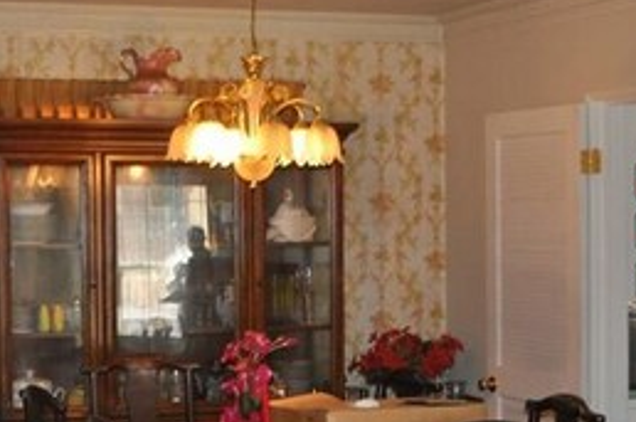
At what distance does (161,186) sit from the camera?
639 cm

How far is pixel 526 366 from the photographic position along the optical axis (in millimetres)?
6189

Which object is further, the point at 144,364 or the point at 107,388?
the point at 107,388

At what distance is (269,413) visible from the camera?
155 inches

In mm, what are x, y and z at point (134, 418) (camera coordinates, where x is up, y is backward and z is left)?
(-667, -5140, 592)

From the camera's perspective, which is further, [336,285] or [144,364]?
[336,285]

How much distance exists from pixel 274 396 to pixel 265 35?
8.68ft

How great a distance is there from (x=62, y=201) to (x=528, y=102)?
186 centimetres

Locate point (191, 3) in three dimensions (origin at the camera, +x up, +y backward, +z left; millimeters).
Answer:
(824, -6400, 506)

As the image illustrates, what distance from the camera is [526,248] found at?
6196mm

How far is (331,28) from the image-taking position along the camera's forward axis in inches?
270

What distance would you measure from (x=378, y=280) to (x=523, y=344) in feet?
3.09

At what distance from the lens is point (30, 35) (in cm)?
647

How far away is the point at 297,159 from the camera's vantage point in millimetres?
4771

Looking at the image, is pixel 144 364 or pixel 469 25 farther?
pixel 469 25

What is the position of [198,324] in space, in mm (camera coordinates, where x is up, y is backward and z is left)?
(-458, -6454, 483)

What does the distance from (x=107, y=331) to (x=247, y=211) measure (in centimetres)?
75

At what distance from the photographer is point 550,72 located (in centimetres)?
609

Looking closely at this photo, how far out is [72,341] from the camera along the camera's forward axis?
20.6 feet

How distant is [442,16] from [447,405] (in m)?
3.37

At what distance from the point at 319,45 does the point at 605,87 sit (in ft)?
5.06
